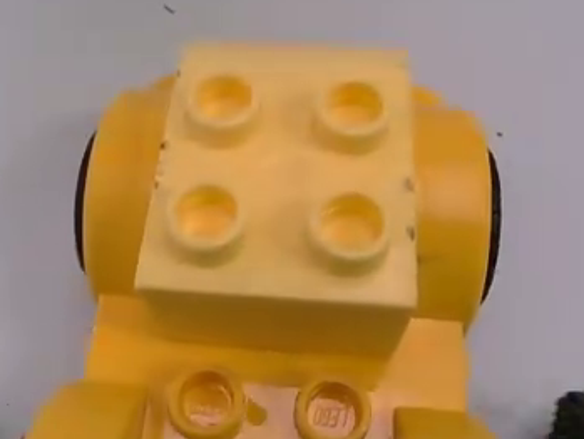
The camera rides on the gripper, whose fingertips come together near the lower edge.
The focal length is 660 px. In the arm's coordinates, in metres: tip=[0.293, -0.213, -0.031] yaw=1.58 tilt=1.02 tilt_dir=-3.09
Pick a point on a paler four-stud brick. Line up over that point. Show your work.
Paler four-stud brick: pixel (281, 183)
Spot straight below the gripper: (265, 434)
Error right in the picture ≈ 0.005 m
Error up in the picture ≈ 0.022 m
Picture right, in the arm's axes = (cos(yaw), sin(yaw)) = (cos(1.58), sin(1.58)) = (-0.009, 1.000)
Picture up, in the arm's axes = (-sin(yaw), cos(yaw)) = (-1.000, -0.009)
Move = error right × picture right + error up × picture up = 0.005 × (-0.009, 1.000) + 0.022 × (-1.000, -0.009) = (-0.022, 0.005) m
New position = tip + move = (0.293, -0.213) + (-0.022, 0.005) = (0.271, -0.208) m
Length of the move = √((-0.022)² + 0.005²) = 0.023 m
Lined up already (within 0.02 m)? 0.023 ≥ 0.02, so no
